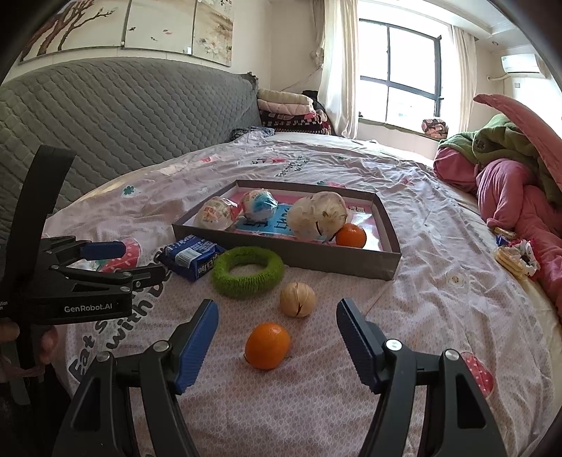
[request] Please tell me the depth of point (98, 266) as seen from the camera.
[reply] 23.6 cm.
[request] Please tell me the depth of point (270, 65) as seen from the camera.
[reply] 213.0 cm.
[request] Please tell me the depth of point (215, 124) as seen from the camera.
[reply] 113.8 cm.
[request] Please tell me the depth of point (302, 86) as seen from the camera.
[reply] 219.7 cm.
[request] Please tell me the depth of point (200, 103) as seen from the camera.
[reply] 97.6 cm.
